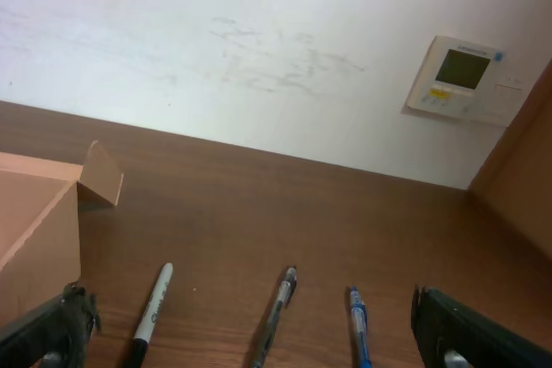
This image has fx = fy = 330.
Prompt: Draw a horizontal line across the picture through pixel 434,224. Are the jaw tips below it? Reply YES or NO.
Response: YES

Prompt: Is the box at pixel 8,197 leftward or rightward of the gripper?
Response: left

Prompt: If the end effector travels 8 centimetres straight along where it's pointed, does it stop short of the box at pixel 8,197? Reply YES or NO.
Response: YES

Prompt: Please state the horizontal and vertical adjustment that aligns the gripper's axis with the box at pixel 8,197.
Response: 19.0 centimetres to the left, 4.4 centimetres down

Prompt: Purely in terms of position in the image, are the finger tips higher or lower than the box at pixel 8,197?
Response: lower

